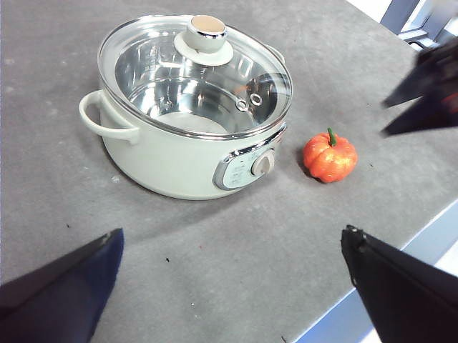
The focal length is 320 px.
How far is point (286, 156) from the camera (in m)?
0.55
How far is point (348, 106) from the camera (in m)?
0.68
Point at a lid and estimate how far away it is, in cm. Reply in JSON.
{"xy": [199, 93], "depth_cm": 51.1}
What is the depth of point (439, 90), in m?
0.29
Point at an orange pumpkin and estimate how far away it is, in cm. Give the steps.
Position in the image: (330, 155)
Edges: (311, 174), (347, 139)
Span in the image = √((347 - 311)² + (174 - 139)²) = 50 px
True span ≈ 8.3 cm
Depth = focal length · true span / span in the image = 320 · 8.3 / 50 = 53.1 cm
